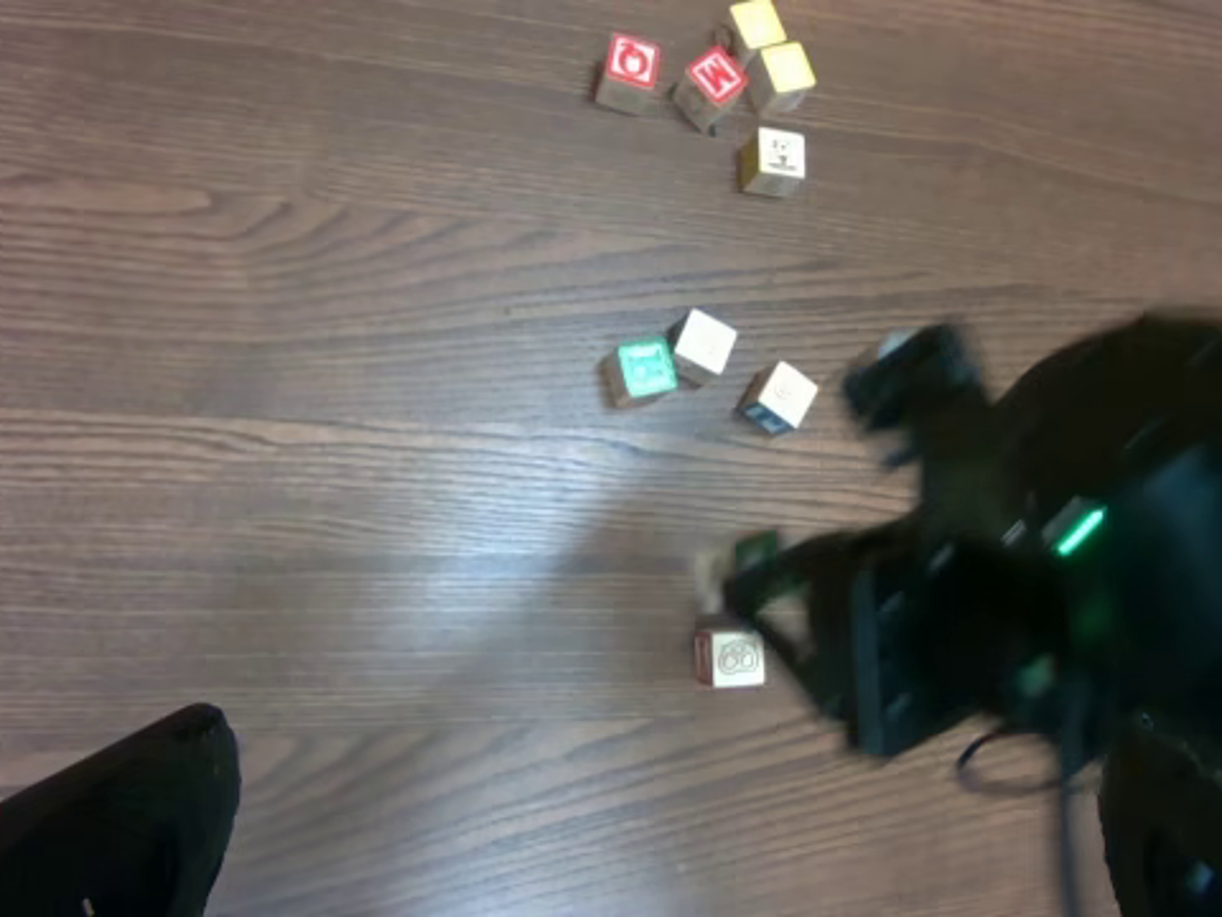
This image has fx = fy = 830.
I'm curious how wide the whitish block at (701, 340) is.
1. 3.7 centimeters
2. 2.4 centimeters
1. 3.7 centimeters
